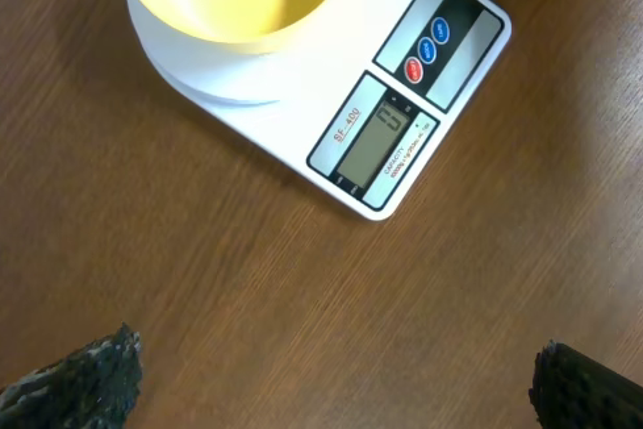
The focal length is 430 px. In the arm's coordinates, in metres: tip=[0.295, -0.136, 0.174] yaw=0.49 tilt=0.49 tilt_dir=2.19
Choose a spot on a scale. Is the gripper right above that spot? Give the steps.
Scale: pixel (347, 103)
Spot straight below the gripper: (361, 273)
Offset right in the image ≈ -0.008 m
Offset up in the image ≈ 0.103 m
Image right, in the arm's axes = (cos(yaw), sin(yaw)) = (cos(0.49), sin(0.49)) = (0.882, 0.471)
Image up, in the arm's axes = (-sin(yaw), cos(yaw)) = (-0.471, 0.882)
Move = offset right · image right + offset up · image up = -0.008 · (0.882, 0.471) + 0.103 · (-0.471, 0.882) = (-0.056, 0.087) m
New position = tip + move = (0.295, -0.136) + (-0.056, 0.087) = (0.239, -0.049) m
Length of the move = √((-0.056)² + 0.087²) = 0.103 m
Lined up (within 0.02 m)? 0.103 ≥ 0.02, so no
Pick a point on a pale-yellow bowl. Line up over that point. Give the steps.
Pale-yellow bowl: pixel (242, 11)
Spot straight below the gripper: (361, 273)
Offset right in the image ≈ -0.067 m
Offset up in the image ≈ 0.150 m
Image right, in the arm's axes = (cos(yaw), sin(yaw)) = (cos(0.49), sin(0.49)) = (0.882, 0.471)
Image up, in the arm's axes = (-sin(yaw), cos(yaw)) = (-0.471, 0.882)
Move = offset right · image right + offset up · image up = -0.067 · (0.882, 0.471) + 0.150 · (-0.471, 0.882) = (-0.130, 0.101) m
New position = tip + move = (0.295, -0.136) + (-0.130, 0.101) = (0.165, -0.035) m
Length of the move = √((-0.130)² + 0.101²) = 0.165 m
Lined up before moving (within 0.02 m)? 0.165 ≥ 0.02, so no
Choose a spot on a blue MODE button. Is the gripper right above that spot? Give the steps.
Blue MODE button: pixel (441, 33)
Spot straight below the gripper: (361, 273)
Offset right in the image ≈ 0.048 m
Offset up in the image ≈ 0.147 m
Image right, in the arm's axes = (cos(yaw), sin(yaw)) = (cos(0.49), sin(0.49)) = (0.882, 0.471)
Image up, in the arm's axes = (-sin(yaw), cos(yaw)) = (-0.471, 0.882)
Move = offset right · image right + offset up · image up = 0.048 · (0.882, 0.471) + 0.147 · (-0.471, 0.882) = (-0.027, 0.152) m
New position = tip + move = (0.295, -0.136) + (-0.027, 0.152) = (0.268, 0.016) m
Length of the move = √((-0.027)² + 0.152²) = 0.154 m
Lined up (within 0.02 m)? 0.154 ≥ 0.02, so no
